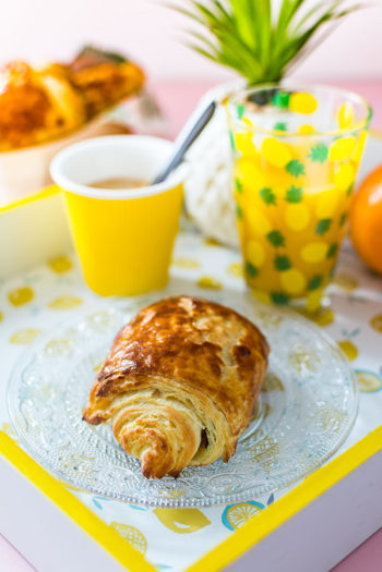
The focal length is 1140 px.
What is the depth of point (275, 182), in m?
0.68
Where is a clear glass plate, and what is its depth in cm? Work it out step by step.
Pixel: (261, 451)
Edge pixels: (12, 412), (356, 412)
Apparent span = 356 - 12 = 344 px
Actual span ≈ 18.4 cm
Distance = focal length * actual span / apparent span = 1140 * 18.4 / 344 = 61.0 cm
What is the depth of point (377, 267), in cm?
74.9
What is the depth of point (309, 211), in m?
0.68
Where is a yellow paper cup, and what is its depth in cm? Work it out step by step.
Pixel: (121, 215)
Edge pixels: (108, 136), (134, 293)
Apparent span = sqrt((134 - 108)^2 + (293 - 136)^2) = 159 px
Actual span ≈ 10.0 cm
Distance = focal length * actual span / apparent span = 1140 * 10.0 / 159 = 71.7 cm
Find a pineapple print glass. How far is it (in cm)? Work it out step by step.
Pixel: (295, 184)
Edge pixels: (286, 302), (301, 88)
Apparent span = sqrt((301 - 286)^2 + (302 - 88)^2) = 215 px
Actual span ≈ 13.1 cm
Distance = focal length * actual span / apparent span = 1140 * 13.1 / 215 = 69.5 cm
